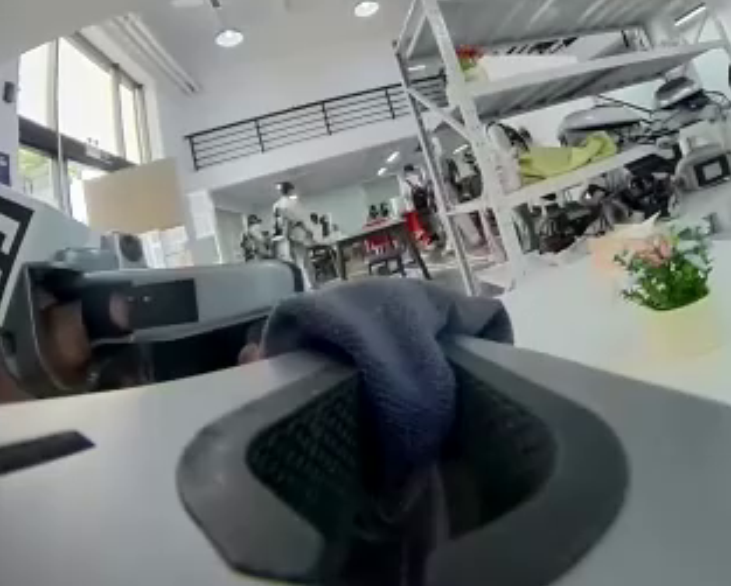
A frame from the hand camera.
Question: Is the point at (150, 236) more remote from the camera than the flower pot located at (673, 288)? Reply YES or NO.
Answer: YES

